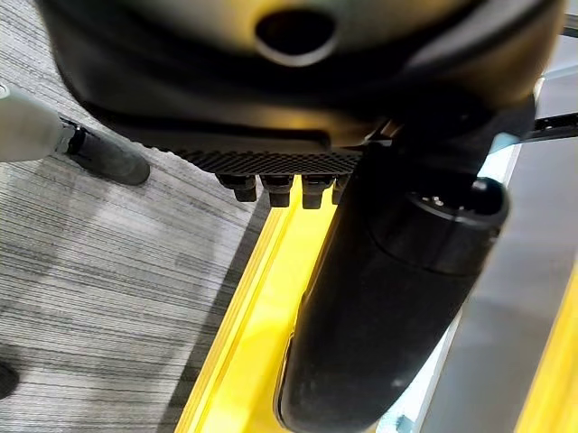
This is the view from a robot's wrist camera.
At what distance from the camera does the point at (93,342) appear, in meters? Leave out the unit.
0.48
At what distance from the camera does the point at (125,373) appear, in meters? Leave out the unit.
0.51
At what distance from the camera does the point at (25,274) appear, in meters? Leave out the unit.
0.43
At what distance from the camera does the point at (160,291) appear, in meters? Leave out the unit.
0.53
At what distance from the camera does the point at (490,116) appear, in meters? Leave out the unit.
0.05
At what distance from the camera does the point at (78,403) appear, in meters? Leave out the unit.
0.48
